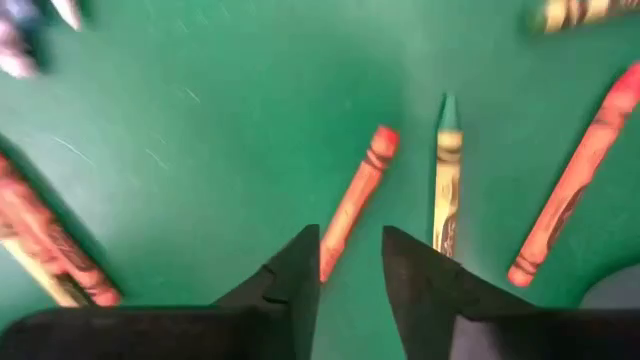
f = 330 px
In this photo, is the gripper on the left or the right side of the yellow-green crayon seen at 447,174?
Left
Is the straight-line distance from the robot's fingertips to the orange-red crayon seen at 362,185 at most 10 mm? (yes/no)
No
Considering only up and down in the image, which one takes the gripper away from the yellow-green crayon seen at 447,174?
Down
